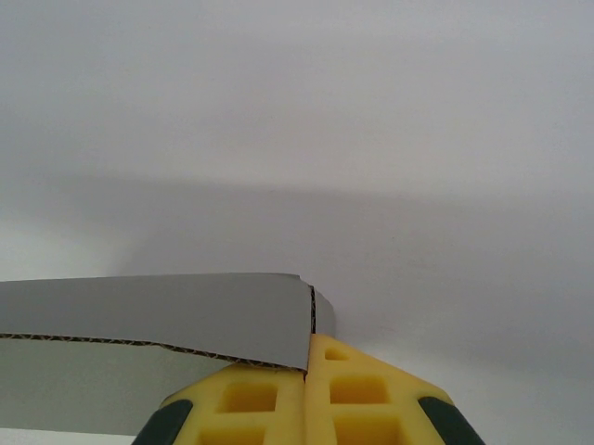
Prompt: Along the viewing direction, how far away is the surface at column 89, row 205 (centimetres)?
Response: 24.6 cm

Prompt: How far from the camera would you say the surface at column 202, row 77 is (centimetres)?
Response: 27.1 cm

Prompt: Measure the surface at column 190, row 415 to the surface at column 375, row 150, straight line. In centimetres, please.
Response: 19.8 cm

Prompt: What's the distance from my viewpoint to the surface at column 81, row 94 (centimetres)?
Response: 28.4 cm

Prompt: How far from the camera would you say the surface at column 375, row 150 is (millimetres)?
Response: 229 mm

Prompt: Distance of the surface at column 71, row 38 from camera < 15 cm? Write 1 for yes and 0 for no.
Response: 0

